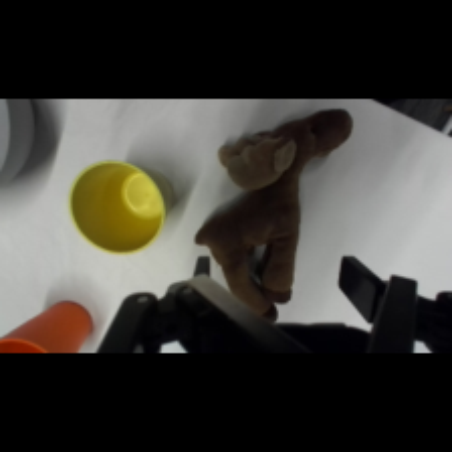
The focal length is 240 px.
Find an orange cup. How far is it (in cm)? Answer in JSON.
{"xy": [65, 327], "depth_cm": 27.0}
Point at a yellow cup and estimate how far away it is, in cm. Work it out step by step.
Location: (116, 206)
Edge pixels: (71, 207), (164, 207)
Apparent size = 164 − 71 = 93 px
Physical size ≈ 9.2 cm
Depth = focal length × physical size ÷ apparent size = 240 × 9.2 ÷ 93 = 23.7 cm
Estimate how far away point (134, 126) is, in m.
0.253
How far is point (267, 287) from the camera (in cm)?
24.5
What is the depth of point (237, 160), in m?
0.222
